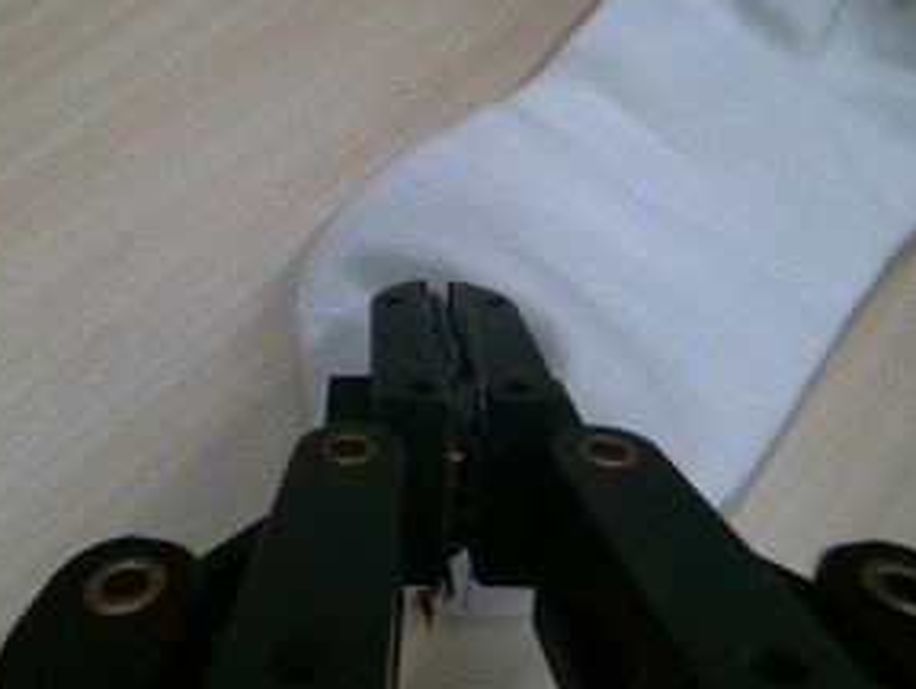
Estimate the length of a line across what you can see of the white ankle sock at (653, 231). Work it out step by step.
Real span ≈ 8.1 cm
Edge pixels: (530, 85), (796, 401)
Span in the image = √((796 - 530)² + (401 - 85)²) = 413 px
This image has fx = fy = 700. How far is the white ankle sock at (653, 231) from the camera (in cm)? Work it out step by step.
Distance = focal length × real span / span in the image = 700 × 8.1 / 413 = 13.7 cm
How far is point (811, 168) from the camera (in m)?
0.152
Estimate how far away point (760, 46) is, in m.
0.170
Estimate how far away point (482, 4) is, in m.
0.174
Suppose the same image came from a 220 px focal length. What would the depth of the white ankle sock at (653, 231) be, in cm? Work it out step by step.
Distance = focal length × real span / span in the image = 220 × 8.1 / 413 = 4.3 cm
